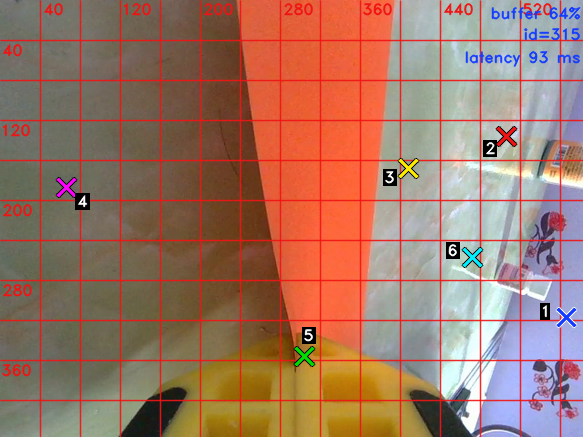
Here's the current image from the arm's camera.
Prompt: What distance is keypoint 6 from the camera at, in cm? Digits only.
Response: 31.4

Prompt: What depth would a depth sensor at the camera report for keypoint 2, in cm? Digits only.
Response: 28.7

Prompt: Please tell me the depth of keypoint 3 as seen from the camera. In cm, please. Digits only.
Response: 17.2

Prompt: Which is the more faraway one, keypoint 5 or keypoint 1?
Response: keypoint 1

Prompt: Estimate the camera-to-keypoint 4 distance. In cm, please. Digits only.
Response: 6.8

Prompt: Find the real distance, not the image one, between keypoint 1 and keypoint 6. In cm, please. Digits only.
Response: 40.3

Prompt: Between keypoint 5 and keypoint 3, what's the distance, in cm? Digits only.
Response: 12.2

